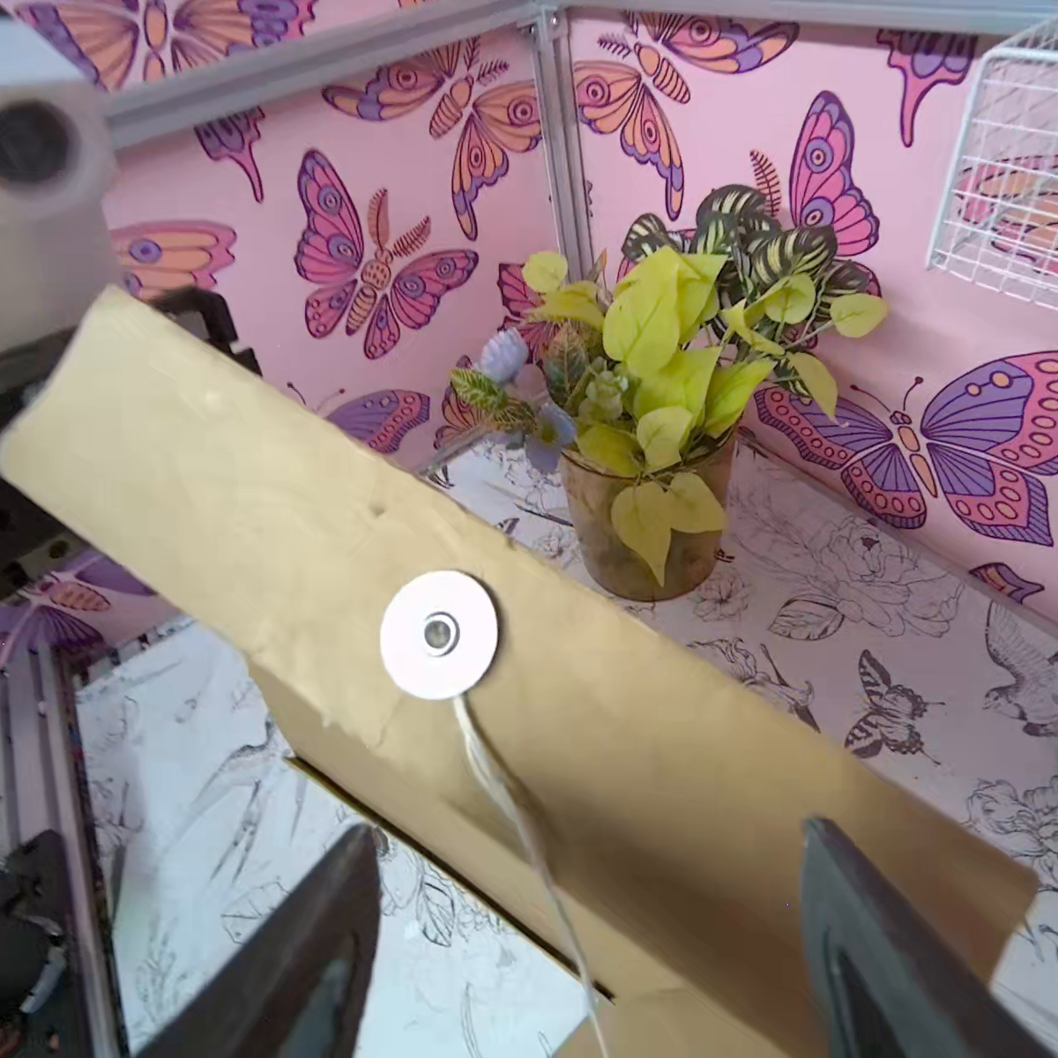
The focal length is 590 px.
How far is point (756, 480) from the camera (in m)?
0.654
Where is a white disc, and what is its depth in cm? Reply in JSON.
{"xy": [439, 614], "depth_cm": 12.4}
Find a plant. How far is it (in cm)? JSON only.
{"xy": [663, 350], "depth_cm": 41.4}
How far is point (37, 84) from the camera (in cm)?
13.0
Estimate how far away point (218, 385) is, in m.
0.140
